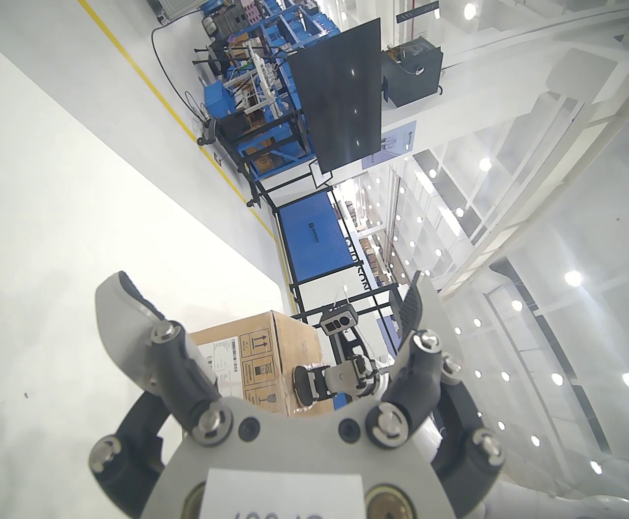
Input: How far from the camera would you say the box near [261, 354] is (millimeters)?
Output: about 334 millimeters
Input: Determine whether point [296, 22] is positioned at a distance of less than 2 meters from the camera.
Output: no
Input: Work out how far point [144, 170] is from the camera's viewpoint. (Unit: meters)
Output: about 1.357 meters
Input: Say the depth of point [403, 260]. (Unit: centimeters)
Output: about 570.4 centimeters
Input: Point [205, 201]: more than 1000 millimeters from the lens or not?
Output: yes
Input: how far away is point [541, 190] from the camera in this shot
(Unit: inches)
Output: about 147.7 inches
